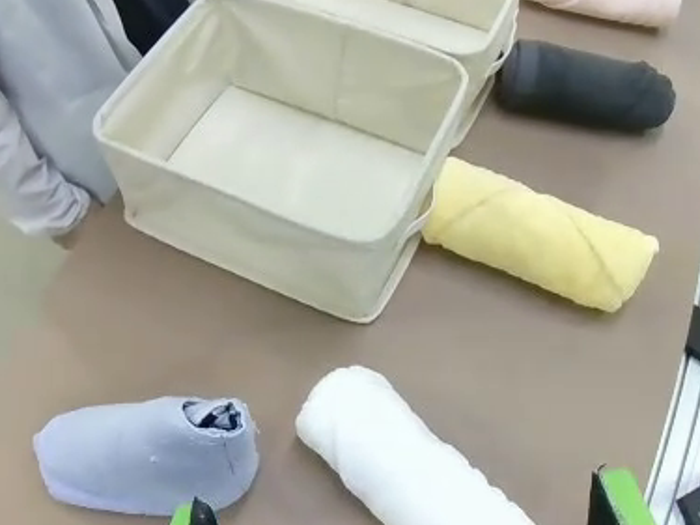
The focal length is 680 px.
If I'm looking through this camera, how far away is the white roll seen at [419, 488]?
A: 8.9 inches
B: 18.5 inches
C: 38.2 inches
B
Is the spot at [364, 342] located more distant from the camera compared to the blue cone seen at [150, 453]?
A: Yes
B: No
A
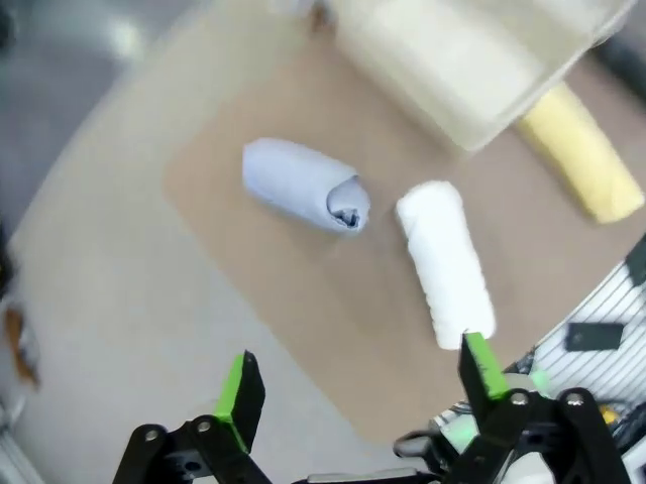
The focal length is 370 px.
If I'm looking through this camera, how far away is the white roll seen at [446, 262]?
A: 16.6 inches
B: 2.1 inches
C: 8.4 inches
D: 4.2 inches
A
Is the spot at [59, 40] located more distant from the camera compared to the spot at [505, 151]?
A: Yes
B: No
A
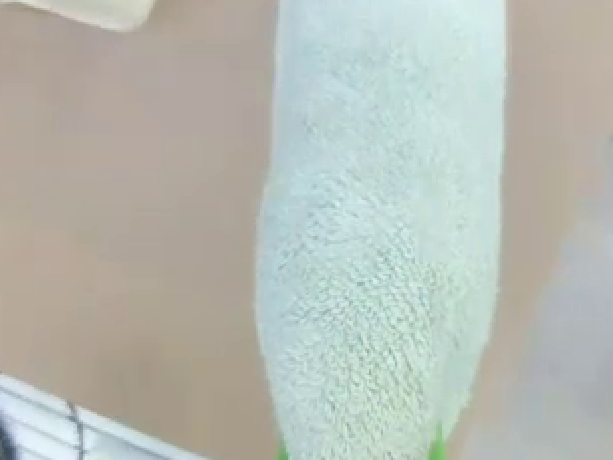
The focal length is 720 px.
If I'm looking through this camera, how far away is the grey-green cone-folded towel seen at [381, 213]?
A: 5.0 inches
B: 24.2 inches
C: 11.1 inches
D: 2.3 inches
A
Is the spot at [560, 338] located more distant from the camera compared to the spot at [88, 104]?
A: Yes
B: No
A
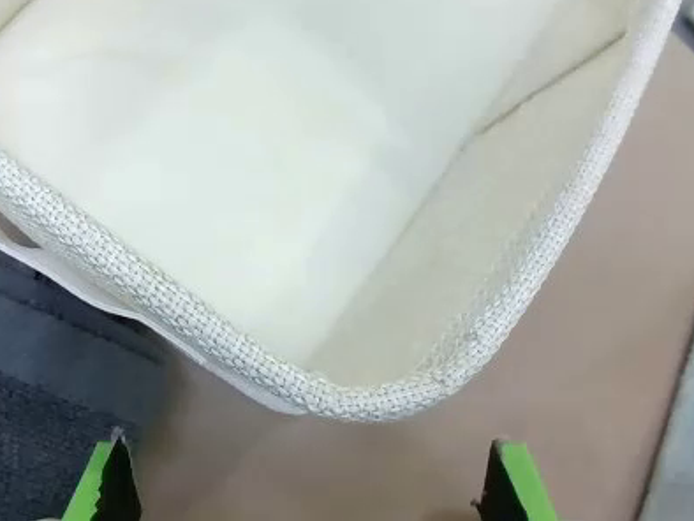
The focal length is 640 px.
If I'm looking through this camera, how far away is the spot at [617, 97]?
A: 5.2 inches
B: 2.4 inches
A
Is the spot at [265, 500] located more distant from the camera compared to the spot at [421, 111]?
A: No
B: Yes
A
